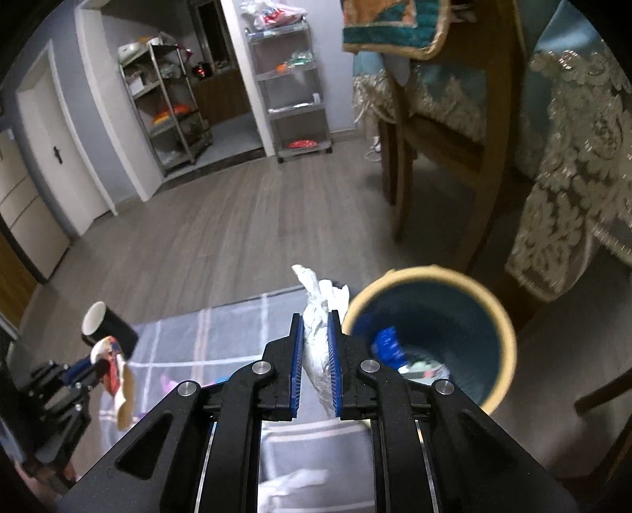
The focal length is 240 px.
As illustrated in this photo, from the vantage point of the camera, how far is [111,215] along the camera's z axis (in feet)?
5.525

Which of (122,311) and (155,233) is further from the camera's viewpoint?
(155,233)

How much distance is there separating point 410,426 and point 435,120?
0.558 metres

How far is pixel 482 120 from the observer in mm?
289

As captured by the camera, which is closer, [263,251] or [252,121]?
[263,251]

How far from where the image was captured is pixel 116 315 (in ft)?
1.192

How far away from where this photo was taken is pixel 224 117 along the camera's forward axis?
2786 mm

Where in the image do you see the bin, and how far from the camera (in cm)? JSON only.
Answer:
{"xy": [501, 316], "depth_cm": 27.4}

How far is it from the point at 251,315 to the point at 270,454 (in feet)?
0.778

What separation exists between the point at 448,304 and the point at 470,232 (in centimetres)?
13.6

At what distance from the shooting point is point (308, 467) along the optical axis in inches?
8.91

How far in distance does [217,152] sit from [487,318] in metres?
2.276

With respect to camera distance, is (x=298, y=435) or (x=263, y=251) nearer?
(x=298, y=435)

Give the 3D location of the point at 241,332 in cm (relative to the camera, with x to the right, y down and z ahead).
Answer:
(-12.8, 12.3, 38.9)

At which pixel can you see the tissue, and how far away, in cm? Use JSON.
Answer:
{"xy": [318, 312], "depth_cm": 13.6}

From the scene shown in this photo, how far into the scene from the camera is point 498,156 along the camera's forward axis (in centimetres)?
24.2

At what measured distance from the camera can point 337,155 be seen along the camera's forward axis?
1336mm

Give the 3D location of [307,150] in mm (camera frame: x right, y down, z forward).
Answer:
(-55, -660, 1360)

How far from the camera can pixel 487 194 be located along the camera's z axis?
0.299 metres
